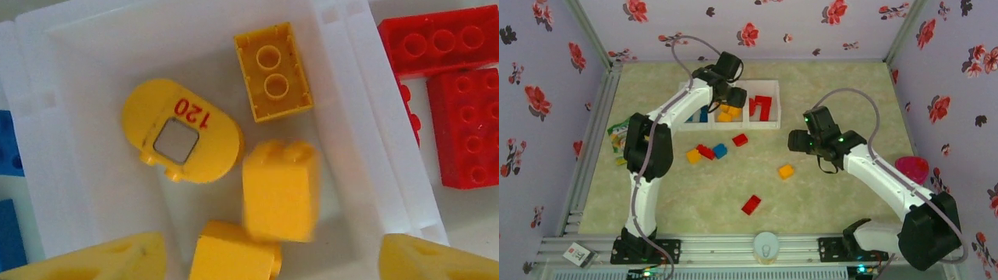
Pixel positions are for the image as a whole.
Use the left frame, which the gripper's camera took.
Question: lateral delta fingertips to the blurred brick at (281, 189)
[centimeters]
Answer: right by 0.4 cm

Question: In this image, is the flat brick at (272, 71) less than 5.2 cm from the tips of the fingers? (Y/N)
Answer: N

